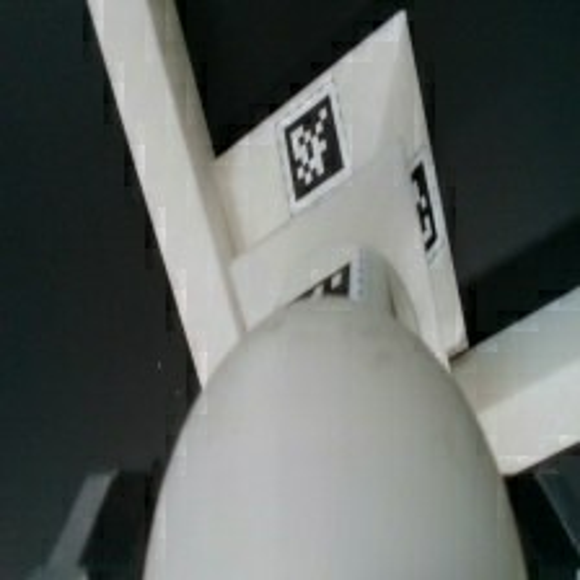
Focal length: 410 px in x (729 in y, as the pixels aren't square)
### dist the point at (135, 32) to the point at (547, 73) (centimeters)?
16.1 cm

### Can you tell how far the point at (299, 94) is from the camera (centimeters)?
17.0 cm

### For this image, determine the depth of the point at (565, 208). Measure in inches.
7.0 in

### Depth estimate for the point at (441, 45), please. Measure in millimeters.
168 mm

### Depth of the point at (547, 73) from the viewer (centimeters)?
16.7 cm

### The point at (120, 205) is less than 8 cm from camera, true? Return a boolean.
false

